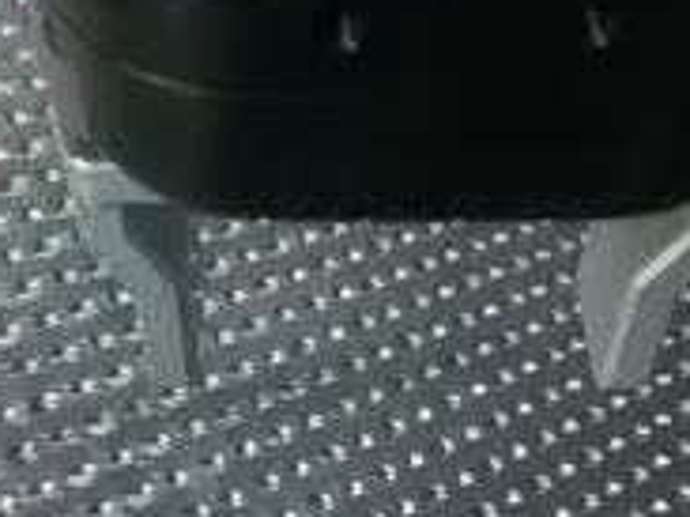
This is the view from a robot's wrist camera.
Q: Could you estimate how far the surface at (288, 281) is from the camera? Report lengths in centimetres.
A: 44.2 cm
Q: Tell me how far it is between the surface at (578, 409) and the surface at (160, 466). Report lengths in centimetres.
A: 17.3 cm
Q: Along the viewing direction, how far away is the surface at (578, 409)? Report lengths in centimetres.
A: 45.7 cm
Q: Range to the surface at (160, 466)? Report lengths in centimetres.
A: 38.0 cm
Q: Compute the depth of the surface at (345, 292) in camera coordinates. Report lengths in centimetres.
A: 45.0 cm
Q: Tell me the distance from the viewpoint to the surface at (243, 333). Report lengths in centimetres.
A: 42.0 cm
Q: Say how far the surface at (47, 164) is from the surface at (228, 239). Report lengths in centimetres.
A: 7.4 cm
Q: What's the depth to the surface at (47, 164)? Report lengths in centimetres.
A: 43.3 cm
